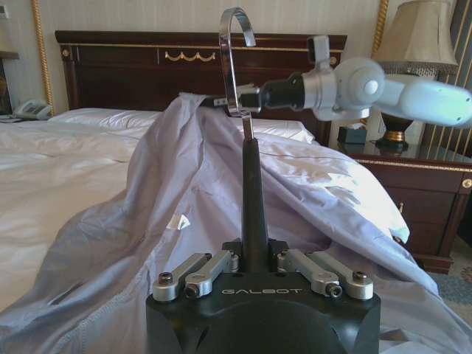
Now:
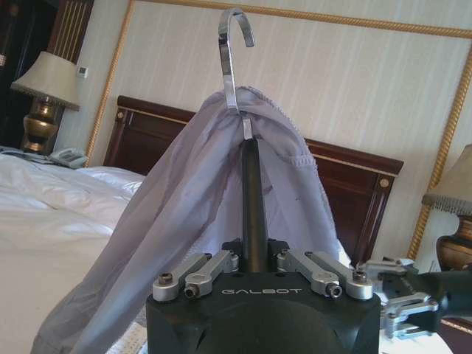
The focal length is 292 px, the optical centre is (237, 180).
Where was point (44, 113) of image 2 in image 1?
out of view
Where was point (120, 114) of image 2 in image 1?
[65, 52]
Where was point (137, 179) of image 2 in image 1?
[108, 114]
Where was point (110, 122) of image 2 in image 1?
[57, 63]
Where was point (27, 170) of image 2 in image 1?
[11, 131]
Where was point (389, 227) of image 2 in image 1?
hidden
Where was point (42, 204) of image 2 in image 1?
[42, 156]
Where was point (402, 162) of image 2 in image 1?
[345, 36]
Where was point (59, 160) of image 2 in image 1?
[25, 115]
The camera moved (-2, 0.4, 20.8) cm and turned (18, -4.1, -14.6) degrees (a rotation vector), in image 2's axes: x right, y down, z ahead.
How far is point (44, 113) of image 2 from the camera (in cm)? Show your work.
Same point in image 1: out of view, so can't triangulate
Depth ≈ 214.1 cm
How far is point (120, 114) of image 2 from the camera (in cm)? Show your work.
Same point in image 1: (65, 52)
Lens distortion: small
Corrected for the turn = (65, 52) rotated by (-18, 4.1, 14.6) degrees = (128, 122)
Disparity in x = 128 − 120 = 8 px, too small to triangulate
Depth ≈ 213.7 cm
